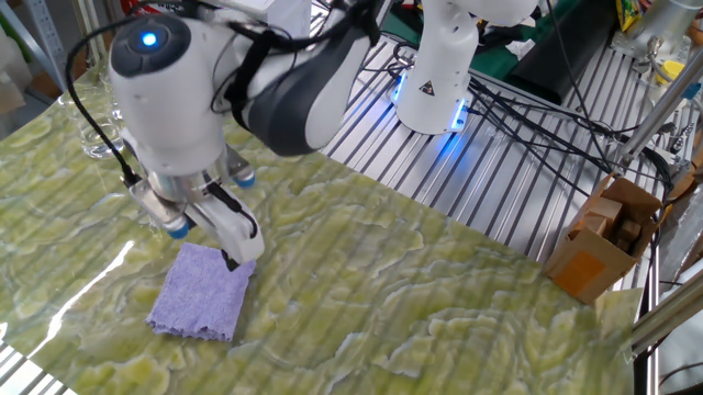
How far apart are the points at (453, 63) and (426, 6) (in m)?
0.122
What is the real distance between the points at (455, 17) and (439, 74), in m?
0.112
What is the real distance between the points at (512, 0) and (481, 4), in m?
0.051
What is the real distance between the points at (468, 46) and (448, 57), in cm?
4.2
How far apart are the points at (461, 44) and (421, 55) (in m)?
0.094
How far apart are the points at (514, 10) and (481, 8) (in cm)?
5.6
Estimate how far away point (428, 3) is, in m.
0.924
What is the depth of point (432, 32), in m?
0.958
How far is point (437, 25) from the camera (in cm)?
94.2
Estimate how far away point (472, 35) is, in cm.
96.4
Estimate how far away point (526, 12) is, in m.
0.848
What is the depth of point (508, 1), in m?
0.828
